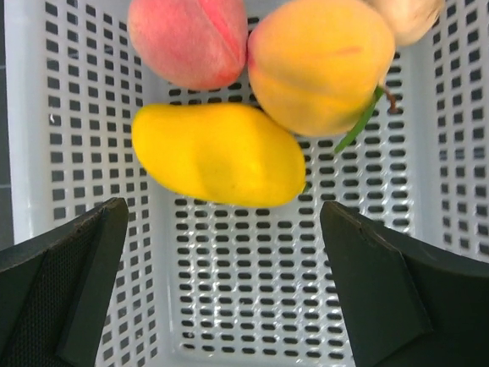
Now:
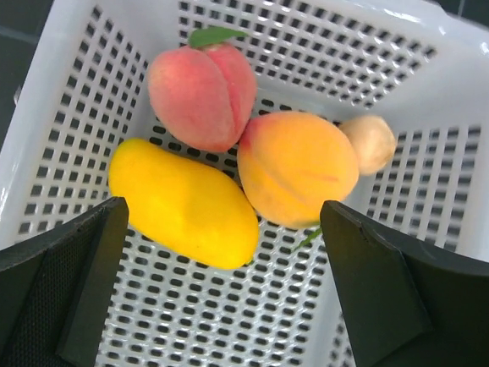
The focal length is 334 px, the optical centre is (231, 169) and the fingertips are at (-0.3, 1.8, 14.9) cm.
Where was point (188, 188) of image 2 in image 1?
[204, 135]
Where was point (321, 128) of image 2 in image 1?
[319, 0]
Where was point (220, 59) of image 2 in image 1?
out of view
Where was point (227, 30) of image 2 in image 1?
out of view
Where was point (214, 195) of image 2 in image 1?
[233, 128]
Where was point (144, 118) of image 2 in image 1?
[155, 87]
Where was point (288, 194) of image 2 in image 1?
[308, 92]
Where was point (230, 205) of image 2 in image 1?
[254, 132]
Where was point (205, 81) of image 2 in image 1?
[171, 8]
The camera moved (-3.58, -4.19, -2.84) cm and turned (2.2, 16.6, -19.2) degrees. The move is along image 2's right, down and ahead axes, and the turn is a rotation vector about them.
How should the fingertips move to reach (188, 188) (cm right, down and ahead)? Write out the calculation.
Match in image 1: (204, 135)
Lens distortion: small
Corrected for the turn = (204, 135) rotated by (-2.2, -16.6, 19.2) degrees = (115, 122)
Parallax in x = 115 − 188 = -73 px
Pixels from centre = 115 − 231 = -116 px
Depth = (focal length × move right − pixels from centre × move ahead) ÷ parallax = (334 × (-3.58) − (-116) × (-2.84)) ÷ (-73) = (-1195.72 − 329.44) ÷ (-73) = -1525.16 ÷ (-73) = 20.9 cm
Right of the camera = (x − centre x) × depth ÷ focal length = (188 − 231) × 20.9 ÷ 334 = -2.7 cm
Down from the camera = (y − centre y) × depth ÷ focal length = (188 − 169) × 20.9 ÷ 334 = 1.2 cm
Offset = (right, down, depth) − fingertips = (-2.7, 1.2, 20.9) − (-0.3, 1.8, 14.9) = (-2.4, -0.6, 6.0) cm
Would closing now pinch that exact spot? no
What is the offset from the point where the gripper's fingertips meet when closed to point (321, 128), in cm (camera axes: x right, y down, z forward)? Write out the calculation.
Match in image 1: (319, 0)
Lens distortion: small
Corrected for the turn = (319, 0) rotated by (-2.2, -16.6, 19.2) degrees = (266, 44)
Parallax in y = 44 − 128 = -84 px
Pixels from centre = 44 − 169 = -125 px
Depth = (focal length × move down − pixels from centre × move ahead) ÷ parallax = (334 × (-4.19) − (-125) × (-2.84)) ÷ (-84) = (-1399.46 − 355) ÷ (-84) = -1754.46 ÷ (-84) = 20.9 cm
Right of the camera = (x − centre x) × depth ÷ focal length = (321 − 231) × 20.9 ÷ 334 = 5.6 cm
Down from the camera = (y − centre y) × depth ÷ focal length = (128 − 169) × 20.9 ÷ 334 = -2.6 cm
Offset = (right, down, depth) − fingertips = (5.6, -2.6, 20.9) − (-0.3, 1.8, 14.9) = (5.9, -4.4, 6.0) cm
Would closing now pinch that exact spot? no
